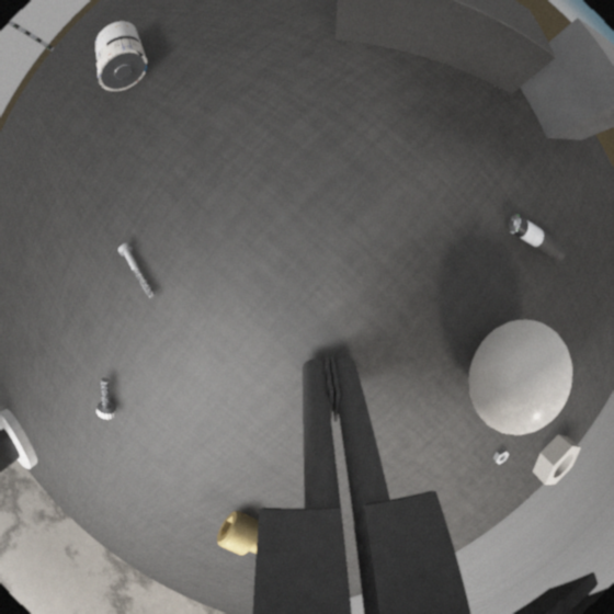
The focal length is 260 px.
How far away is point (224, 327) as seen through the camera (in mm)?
116

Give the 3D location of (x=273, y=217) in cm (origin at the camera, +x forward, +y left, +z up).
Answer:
(10.8, 1.5, 3.9)

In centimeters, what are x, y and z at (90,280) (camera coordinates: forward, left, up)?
(11.7, 13.2, 1.6)

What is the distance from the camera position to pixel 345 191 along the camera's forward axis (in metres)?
0.104

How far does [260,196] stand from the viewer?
4.19 inches

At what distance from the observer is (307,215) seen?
107mm

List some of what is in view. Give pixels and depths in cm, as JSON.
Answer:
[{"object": "ball", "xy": [520, 377], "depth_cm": 6.9}, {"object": "bolt", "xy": [127, 251], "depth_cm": 10.8}, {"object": "battery", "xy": [536, 237], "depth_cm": 9.1}, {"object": "nut", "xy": [500, 455], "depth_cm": 11.7}]

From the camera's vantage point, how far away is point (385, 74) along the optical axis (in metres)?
0.092

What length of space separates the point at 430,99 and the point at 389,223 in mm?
79

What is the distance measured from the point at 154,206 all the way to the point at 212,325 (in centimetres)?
6.9

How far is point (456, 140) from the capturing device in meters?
0.096

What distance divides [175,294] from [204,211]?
43mm

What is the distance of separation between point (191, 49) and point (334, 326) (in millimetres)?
194

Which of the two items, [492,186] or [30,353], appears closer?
[492,186]

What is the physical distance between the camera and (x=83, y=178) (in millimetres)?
107

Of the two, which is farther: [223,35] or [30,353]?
[30,353]

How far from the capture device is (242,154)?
0.339ft
